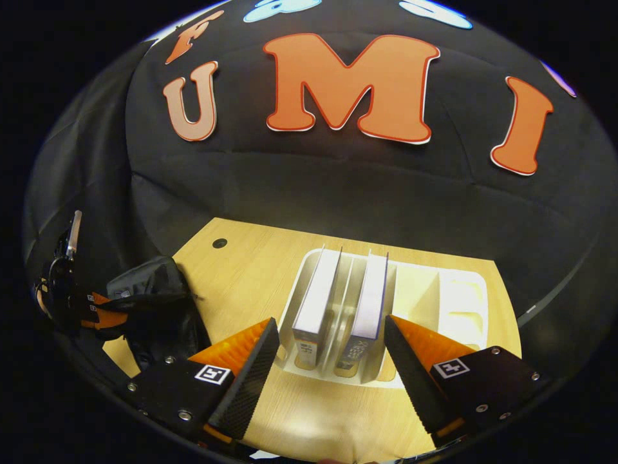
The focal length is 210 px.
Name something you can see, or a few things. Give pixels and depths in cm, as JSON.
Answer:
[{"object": "black cloth wall", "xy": [322, 187], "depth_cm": 54.1}, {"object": "cream desktop bookshelf", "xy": [424, 290], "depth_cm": 35.0}]

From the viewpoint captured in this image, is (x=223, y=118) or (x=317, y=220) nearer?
(x=223, y=118)

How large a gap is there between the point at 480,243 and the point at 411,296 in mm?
360

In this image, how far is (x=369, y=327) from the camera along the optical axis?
195mm

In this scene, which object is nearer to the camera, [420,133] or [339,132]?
[420,133]

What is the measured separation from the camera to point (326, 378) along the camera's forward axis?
11.92 inches

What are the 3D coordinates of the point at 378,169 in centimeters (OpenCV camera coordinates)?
(15.9, -16.8, 44.6)

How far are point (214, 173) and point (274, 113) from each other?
33.1 cm

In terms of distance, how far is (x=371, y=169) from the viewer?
453mm

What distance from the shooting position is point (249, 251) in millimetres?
656

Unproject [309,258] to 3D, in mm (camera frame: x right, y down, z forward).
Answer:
(1, 53, 368)

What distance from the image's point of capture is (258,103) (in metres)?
0.404

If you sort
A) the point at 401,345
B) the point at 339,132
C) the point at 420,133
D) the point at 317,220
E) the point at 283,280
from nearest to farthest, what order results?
1. the point at 401,345
2. the point at 420,133
3. the point at 339,132
4. the point at 283,280
5. the point at 317,220

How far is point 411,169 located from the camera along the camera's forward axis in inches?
16.29

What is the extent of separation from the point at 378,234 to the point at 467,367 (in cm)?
57.4

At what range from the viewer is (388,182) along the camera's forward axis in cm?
46.2

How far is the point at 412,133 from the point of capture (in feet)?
1.140

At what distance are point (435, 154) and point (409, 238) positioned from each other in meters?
0.305
